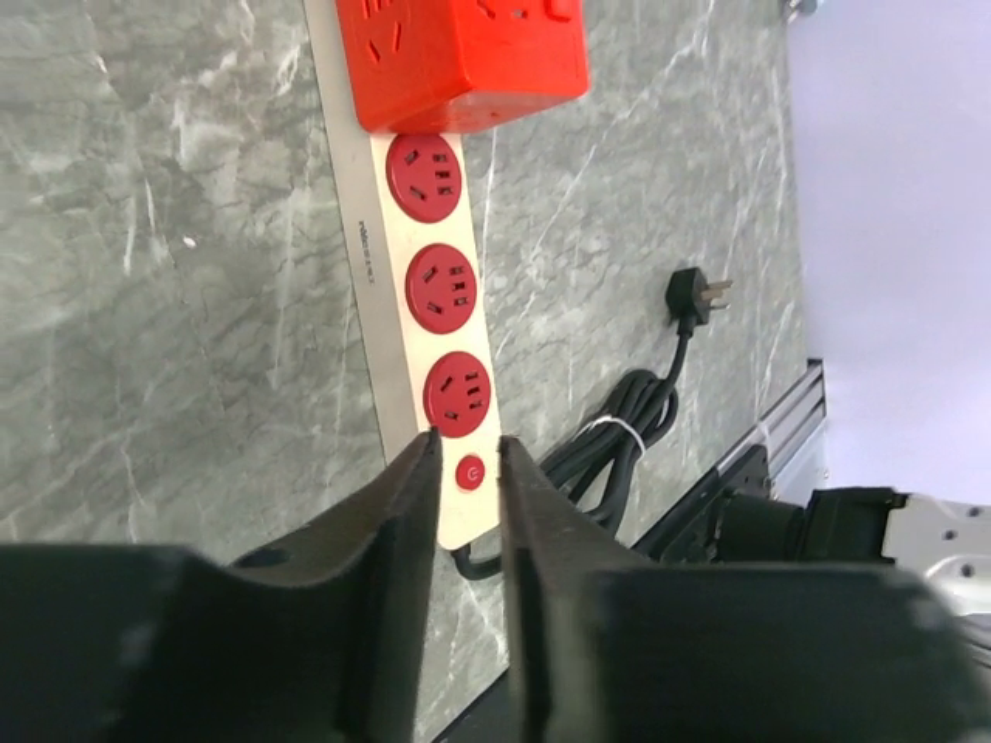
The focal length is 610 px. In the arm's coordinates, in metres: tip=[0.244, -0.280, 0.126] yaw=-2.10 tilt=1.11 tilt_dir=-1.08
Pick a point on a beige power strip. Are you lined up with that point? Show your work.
Beige power strip: at (383, 236)
Spot straight below the gripper: (260, 417)
Offset right in the image ~ 0.034 m
Offset up in the image ~ 0.069 m
Image right, in the arm's axes = (cos(yaw), sin(yaw)) = (cos(-2.10), sin(-2.10)) = (-0.505, -0.863)
Image up, in the arm's axes = (-sin(yaw), cos(yaw)) = (0.863, -0.505)
Move = offset right * image right + offset up * image up = 0.034 * (-0.505, -0.863) + 0.069 * (0.863, -0.505) = (0.042, -0.064) m
Target = tip + move = (0.244, -0.280) + (0.042, -0.064) = (0.286, -0.344) m
Distance to move = sqrt(0.042**2 + (-0.064)**2) = 0.077 m
Lined up (within 0.02 m)? 0.077 >= 0.02, so no
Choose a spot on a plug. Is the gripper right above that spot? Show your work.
Plug: at (689, 294)
Spot straight below the gripper: (260, 417)
Offset right in the image ~ 0.293 m
Offset up in the image ~ 0.073 m
Image right, in the arm's axes = (cos(yaw), sin(yaw)) = (cos(-2.10), sin(-2.10)) = (-0.505, -0.863)
Image up, in the arm's axes = (-sin(yaw), cos(yaw)) = (0.863, -0.505)
Move = offset right * image right + offset up * image up = 0.293 * (-0.505, -0.863) + 0.073 * (0.863, -0.505) = (-0.085, -0.290) m
Target = tip + move = (0.244, -0.280) + (-0.085, -0.290) = (0.159, -0.570) m
Distance to move = sqrt((-0.085)**2 + (-0.290)**2) = 0.302 m
Lined up (within 0.02 m)? 0.302 >= 0.02, so no
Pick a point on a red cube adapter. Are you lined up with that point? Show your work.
Red cube adapter: at (435, 65)
Spot straight below the gripper: (260, 417)
Offset right in the image ~ 0.013 m
Offset up in the image ~ 0.109 m
Image right, in the arm's axes = (cos(yaw), sin(yaw)) = (cos(-2.10), sin(-2.10)) = (-0.505, -0.863)
Image up, in the arm's axes = (-sin(yaw), cos(yaw)) = (0.863, -0.505)
Move = offset right * image right + offset up * image up = 0.013 * (-0.505, -0.863) + 0.109 * (0.863, -0.505) = (0.088, -0.066) m
Target = tip + move = (0.244, -0.280) + (0.088, -0.066) = (0.332, -0.346) m
Distance to move = sqrt(0.088**2 + (-0.066)**2) = 0.110 m
Lined up (within 0.02 m)? 0.110 >= 0.02, so no
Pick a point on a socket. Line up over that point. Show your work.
Socket: at (421, 161)
Spot straight below the gripper: (260, 417)
Offset right in the image ~ 0.047 m
Offset up in the image ~ 0.100 m
Image right, in the arm's axes = (cos(yaw), sin(yaw)) = (cos(-2.10), sin(-2.10)) = (-0.505, -0.863)
Image up, in the arm's axes = (-sin(yaw), cos(yaw)) = (0.863, -0.505)
Move = offset right * image right + offset up * image up = 0.047 * (-0.505, -0.863) + 0.100 * (0.863, -0.505) = (0.063, -0.091) m
Target = tip + move = (0.244, -0.280) + (0.063, -0.091) = (0.307, -0.371) m
Distance to move = sqrt(0.063**2 + (-0.091)**2) = 0.111 m
Lined up already (within 0.02 m)? 0.111 >= 0.02, so no
